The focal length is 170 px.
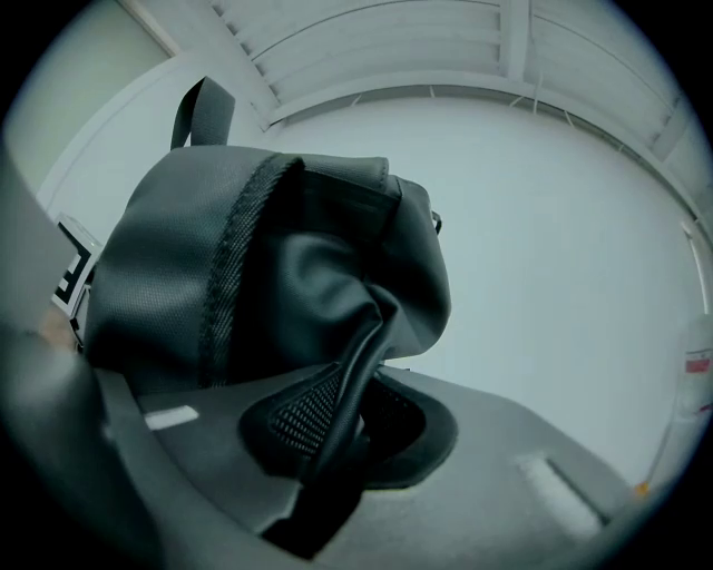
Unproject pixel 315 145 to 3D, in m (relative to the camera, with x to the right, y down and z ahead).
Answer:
(-0.237, -0.827, 0.836)

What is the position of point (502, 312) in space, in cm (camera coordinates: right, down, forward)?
(40.5, 8.3, 37.0)

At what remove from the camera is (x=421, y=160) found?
0.555m

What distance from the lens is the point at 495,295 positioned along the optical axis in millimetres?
386

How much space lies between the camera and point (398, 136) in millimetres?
646

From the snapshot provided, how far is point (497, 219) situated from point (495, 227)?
3.1 cm

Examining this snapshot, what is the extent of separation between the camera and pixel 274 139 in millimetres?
1051

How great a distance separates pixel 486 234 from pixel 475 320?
261mm

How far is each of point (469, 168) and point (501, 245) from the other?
12.69 inches

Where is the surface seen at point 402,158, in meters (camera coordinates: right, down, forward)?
(0.196, -0.509, 0.588)

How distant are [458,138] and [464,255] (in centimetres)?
59.5

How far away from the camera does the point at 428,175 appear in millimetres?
526

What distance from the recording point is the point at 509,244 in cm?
39.5

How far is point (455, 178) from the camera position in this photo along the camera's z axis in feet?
1.601

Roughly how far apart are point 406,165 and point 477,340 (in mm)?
659

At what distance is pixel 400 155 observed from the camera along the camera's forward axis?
0.597 m

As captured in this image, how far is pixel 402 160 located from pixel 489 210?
38.9 cm

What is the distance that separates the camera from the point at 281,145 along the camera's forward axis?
0.965 metres
